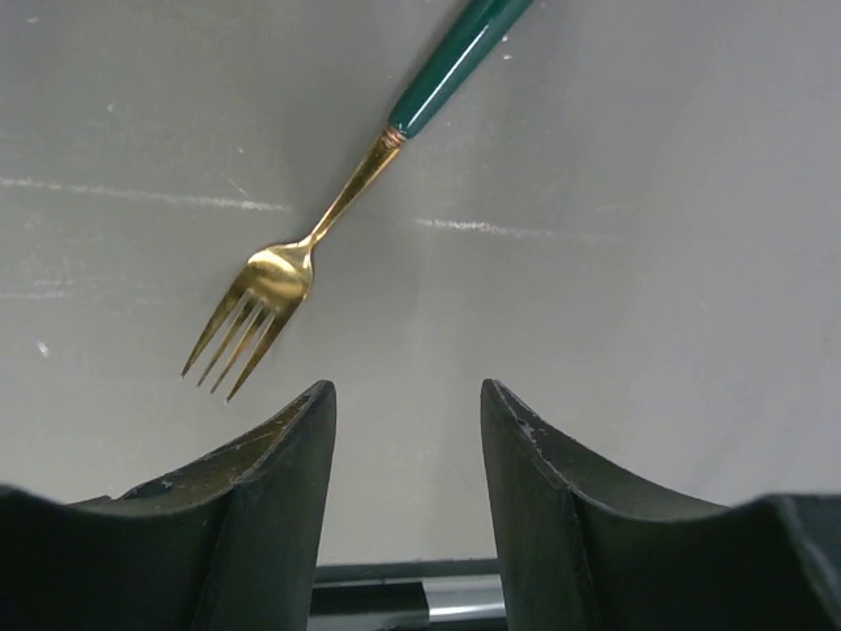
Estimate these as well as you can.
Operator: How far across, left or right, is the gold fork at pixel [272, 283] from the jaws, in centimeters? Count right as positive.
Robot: -4.9
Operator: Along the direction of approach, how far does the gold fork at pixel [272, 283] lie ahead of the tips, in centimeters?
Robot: 4.9
